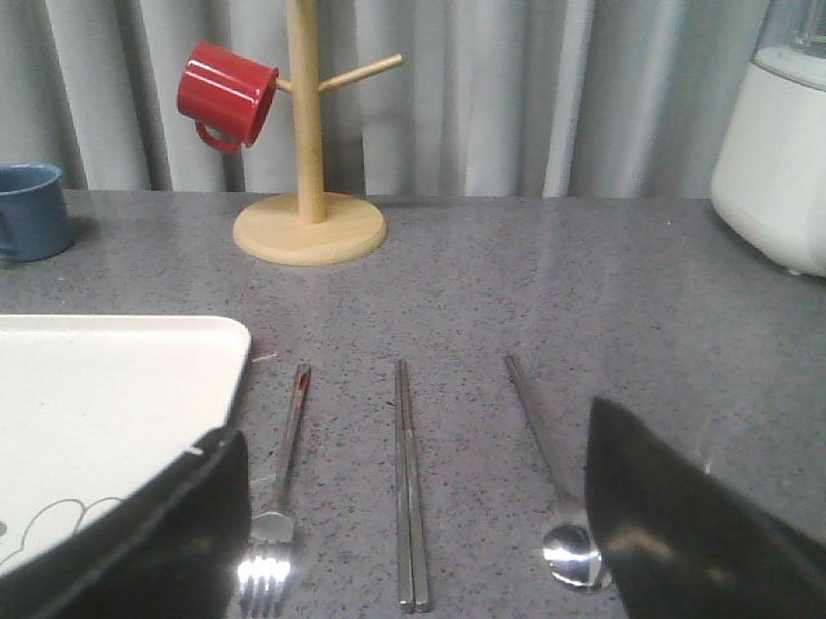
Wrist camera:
lateral gap from the gripper to the silver fork: Left: 7.6 cm
jaw tip to the spoon distance: 27.3 cm
the silver fork camera distance: 35.4 cm
the silver fork up/down offset (gripper frame): Down: 15.2 cm
jaw tips to the tray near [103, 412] forward along the gripper's axis: 24.7 cm
the tray horizontal side vs hand: Left
